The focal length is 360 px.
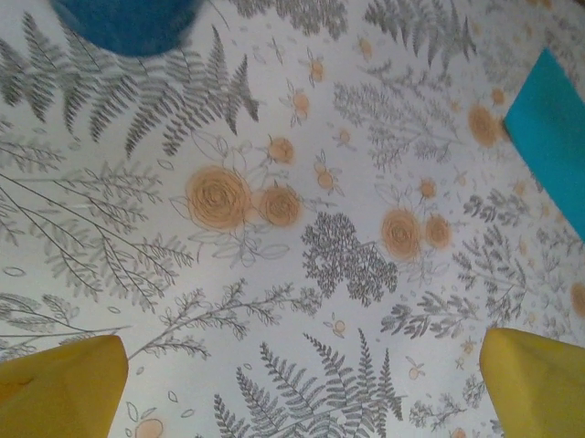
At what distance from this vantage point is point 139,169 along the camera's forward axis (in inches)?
7.88

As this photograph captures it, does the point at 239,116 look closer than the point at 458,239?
Yes

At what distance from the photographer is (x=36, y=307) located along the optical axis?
16.6 centimetres

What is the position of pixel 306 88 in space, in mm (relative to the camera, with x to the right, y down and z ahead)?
(8, -98, 267)

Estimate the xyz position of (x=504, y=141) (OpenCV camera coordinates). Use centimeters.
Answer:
(22.2, -8.3, 37.6)

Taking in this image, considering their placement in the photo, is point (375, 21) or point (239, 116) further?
point (375, 21)

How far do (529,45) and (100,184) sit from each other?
51.7cm

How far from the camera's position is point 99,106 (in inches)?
7.76

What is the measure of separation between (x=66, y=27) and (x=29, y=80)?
39 millimetres

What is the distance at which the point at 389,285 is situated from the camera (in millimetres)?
266

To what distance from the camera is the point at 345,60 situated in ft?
0.957

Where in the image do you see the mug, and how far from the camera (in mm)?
(127, 24), 180 mm

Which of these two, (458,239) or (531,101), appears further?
(531,101)

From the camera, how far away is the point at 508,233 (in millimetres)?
348

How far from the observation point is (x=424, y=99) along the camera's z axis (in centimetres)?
32.8

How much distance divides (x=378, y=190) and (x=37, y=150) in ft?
0.725

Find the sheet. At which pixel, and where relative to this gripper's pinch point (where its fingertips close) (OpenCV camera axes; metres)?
[554,138], offset (0.313, -0.133, 0.334)

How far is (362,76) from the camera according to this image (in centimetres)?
29.7

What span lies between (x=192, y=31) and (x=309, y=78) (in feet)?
0.290
